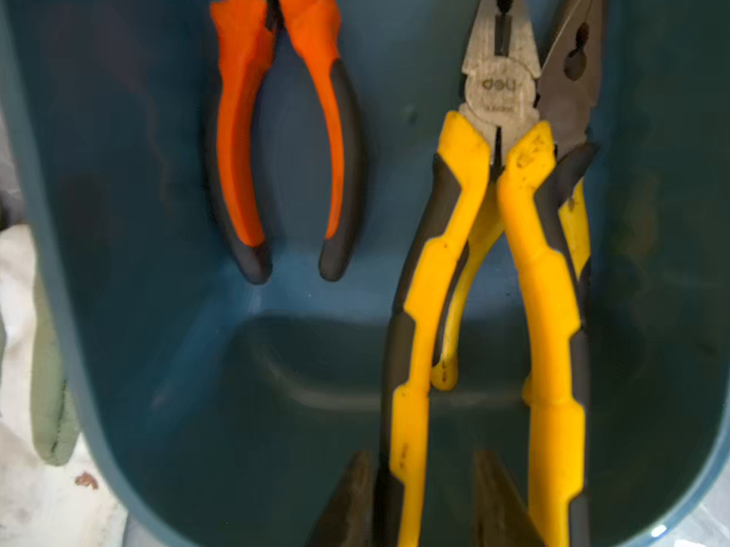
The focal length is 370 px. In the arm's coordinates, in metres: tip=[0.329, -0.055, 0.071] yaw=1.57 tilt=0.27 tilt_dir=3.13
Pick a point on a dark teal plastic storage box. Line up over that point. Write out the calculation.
Dark teal plastic storage box: at (222, 375)
Where the gripper would land: (418, 467)
Gap right in the picture ≈ -0.071 m
Gap up in the picture ≈ 0.002 m
Picture right, in the arm's axes = (cos(yaw), sin(yaw)) = (cos(1.57), sin(1.57)) = (0.001, 1.000)
Picture up, in the arm's axes = (-sin(yaw), cos(yaw)) = (-1.000, 0.001)
Move = gap right × picture right + gap up × picture up = -0.071 × (0.001, 1.000) + 0.002 × (-1.000, 0.001) = (-0.002, -0.071) m
New position = tip + move = (0.329, -0.055) + (-0.002, -0.071) = (0.327, -0.126) m
Length of the move = √((-0.002)² + (-0.071)²) = 0.071 m
Lined up already (within 0.02 m)? 0.071 ≥ 0.02, so no
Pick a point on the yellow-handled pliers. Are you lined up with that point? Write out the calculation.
Yellow-handled pliers: at (494, 161)
Where the gripper would land: (418, 467)
Gap right in the picture ≈ 0.018 m
Gap up in the picture ≈ 0.072 m
Picture right, in the arm's axes = (cos(yaw), sin(yaw)) = (cos(1.57), sin(1.57)) = (0.001, 1.000)
Picture up, in the arm's axes = (-sin(yaw), cos(yaw)) = (-1.000, 0.001)
Move = gap right × picture right + gap up × picture up = 0.018 × (0.001, 1.000) + 0.072 × (-1.000, 0.001) = (-0.072, 0.018) m
New position = tip + move = (0.329, -0.055) + (-0.072, 0.018) = (0.257, -0.037) m
Length of the move = √((-0.072)² + 0.018²) = 0.074 m
Lined up (within 0.02 m)? 0.074 ≥ 0.02, so no
